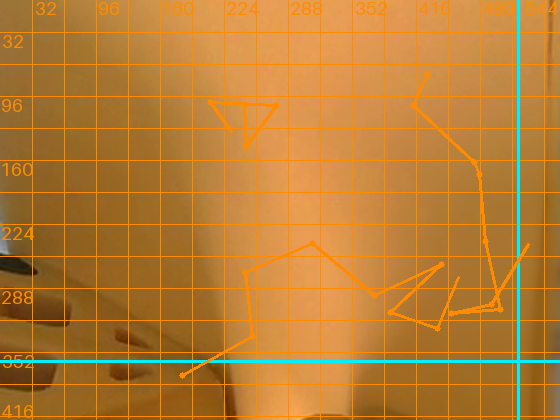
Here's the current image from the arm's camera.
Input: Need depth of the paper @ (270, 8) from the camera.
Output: That's 83 millimeters.
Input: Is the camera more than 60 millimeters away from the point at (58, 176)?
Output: Yes
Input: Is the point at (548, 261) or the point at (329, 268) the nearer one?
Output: The point at (548, 261) is nearer the lens.
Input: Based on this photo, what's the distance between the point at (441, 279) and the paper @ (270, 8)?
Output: The distance is about 33 millimeters.
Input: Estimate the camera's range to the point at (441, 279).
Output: It's roughly 77 millimeters from the lens.
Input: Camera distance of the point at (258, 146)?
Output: The point at (258, 146) sits about 91 millimeters away.
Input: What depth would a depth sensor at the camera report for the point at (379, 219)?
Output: About 81 millimeters from the camera.
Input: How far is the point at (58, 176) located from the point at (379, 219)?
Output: It comes to 66 millimeters.
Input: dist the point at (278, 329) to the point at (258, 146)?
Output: I get 24 millimeters.
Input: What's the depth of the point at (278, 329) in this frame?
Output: Roughly 99 millimeters from the viewpoint.
